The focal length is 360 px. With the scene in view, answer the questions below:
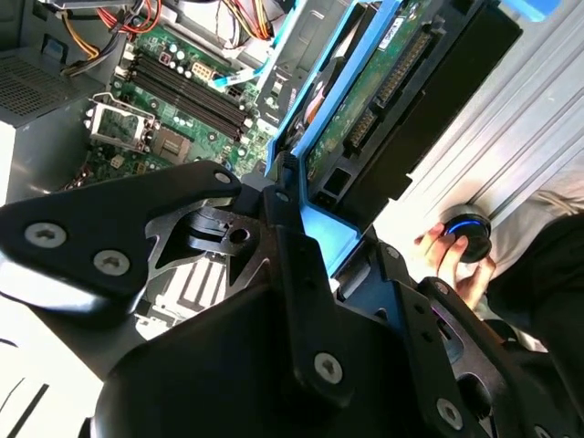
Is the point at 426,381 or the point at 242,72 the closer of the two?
the point at 426,381

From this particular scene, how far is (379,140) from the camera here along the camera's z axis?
11.7 centimetres

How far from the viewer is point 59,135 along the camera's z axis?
36.8cm

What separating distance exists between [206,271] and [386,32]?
16.89 inches

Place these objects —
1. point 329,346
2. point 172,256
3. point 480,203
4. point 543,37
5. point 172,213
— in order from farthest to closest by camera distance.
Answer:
point 480,203
point 543,37
point 172,256
point 172,213
point 329,346

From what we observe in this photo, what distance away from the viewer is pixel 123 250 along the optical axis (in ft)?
0.23

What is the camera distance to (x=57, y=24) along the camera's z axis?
38.5cm

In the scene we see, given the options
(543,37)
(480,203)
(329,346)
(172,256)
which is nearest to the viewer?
(329,346)

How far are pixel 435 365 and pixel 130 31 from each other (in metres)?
0.40

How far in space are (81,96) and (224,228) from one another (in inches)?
13.95

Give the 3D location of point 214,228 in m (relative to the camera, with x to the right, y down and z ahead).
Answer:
(-0.024, 0.004, 0.113)

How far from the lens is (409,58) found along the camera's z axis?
10.5cm

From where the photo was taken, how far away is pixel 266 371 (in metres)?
0.07

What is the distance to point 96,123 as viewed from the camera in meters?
0.41

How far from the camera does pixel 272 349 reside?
2.78 inches

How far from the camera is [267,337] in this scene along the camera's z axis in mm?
73

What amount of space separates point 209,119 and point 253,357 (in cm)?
38.4

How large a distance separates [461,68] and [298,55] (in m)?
0.32

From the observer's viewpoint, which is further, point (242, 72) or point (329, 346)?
point (242, 72)

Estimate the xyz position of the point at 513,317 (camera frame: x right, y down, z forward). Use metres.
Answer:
(0.495, 0.223, 0.796)

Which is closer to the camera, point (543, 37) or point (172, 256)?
point (172, 256)

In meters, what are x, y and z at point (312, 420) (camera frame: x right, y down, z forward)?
(0.004, 0.035, 0.062)
